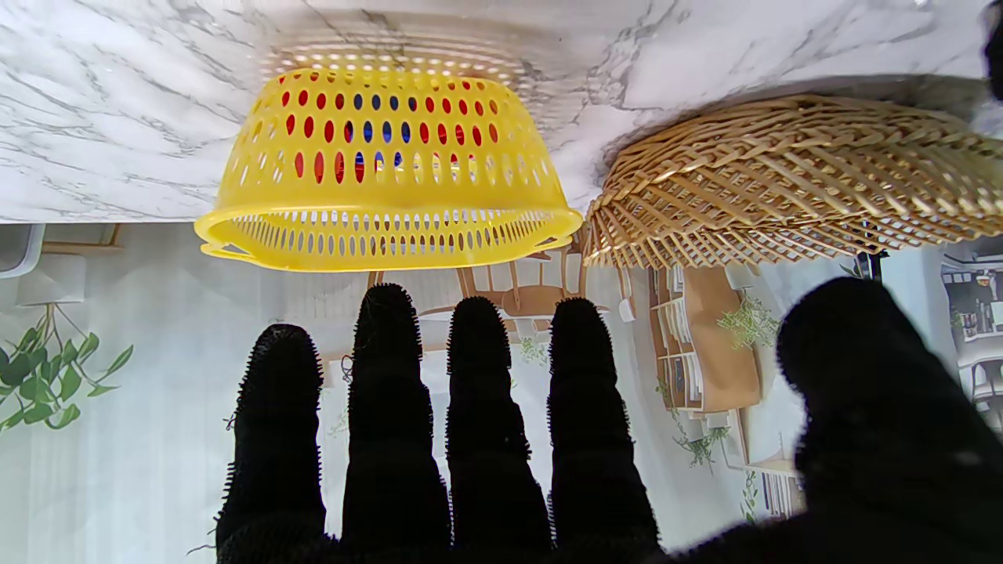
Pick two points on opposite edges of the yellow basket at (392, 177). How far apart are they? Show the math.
Physical span ≈ 12.9 cm
Edges: (227, 167), (557, 178)
Span in the image = √((557 - 227)² + (178 - 167)²) = 330 px
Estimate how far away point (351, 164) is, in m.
0.151
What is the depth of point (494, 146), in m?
0.171
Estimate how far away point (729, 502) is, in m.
0.944
